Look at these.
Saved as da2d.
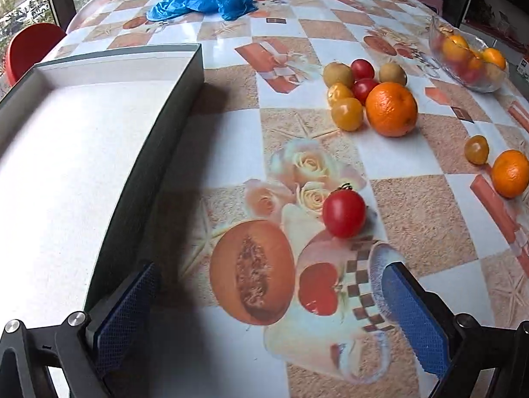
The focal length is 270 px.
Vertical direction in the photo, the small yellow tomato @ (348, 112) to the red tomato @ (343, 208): down.
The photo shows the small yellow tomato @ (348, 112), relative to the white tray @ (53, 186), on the right.
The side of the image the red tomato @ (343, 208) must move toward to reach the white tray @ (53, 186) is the left.
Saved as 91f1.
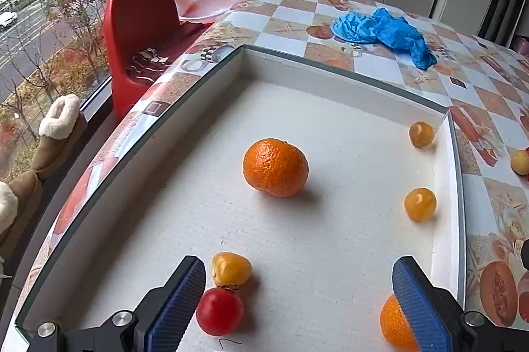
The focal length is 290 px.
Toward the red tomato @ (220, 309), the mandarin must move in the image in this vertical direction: down.
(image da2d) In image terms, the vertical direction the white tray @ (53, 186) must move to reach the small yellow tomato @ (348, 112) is up.
